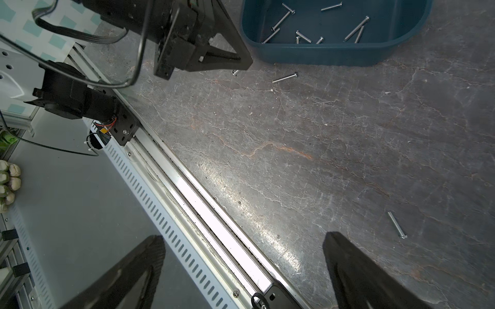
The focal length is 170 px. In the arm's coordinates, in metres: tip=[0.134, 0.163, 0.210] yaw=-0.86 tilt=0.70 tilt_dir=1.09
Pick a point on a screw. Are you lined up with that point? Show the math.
Screw: pixel (403, 235)
Where the gripper would land, going straight down: (281, 205)
Offset right in the picture ~ 0.157 m
Offset up in the picture ~ -0.029 m
Picture right, in the arm's axes = (cos(yaw), sin(yaw)) = (cos(-0.86), sin(-0.86)) = (0.652, -0.758)
Picture up, in the arm's axes = (-sin(yaw), cos(yaw)) = (0.758, 0.652)
Move = offset right * picture right + offset up * picture up = 0.157 * (0.652, -0.758) + (-0.029) * (0.758, 0.652) = (0.080, -0.138) m
Goal = tip + move = (0.134, 0.163) + (0.080, -0.138) = (0.214, 0.025) m
Length of the move = sqrt(0.080**2 + (-0.138)**2) = 0.160 m
Lined up (within 0.02 m)? 0.160 >= 0.02, so no
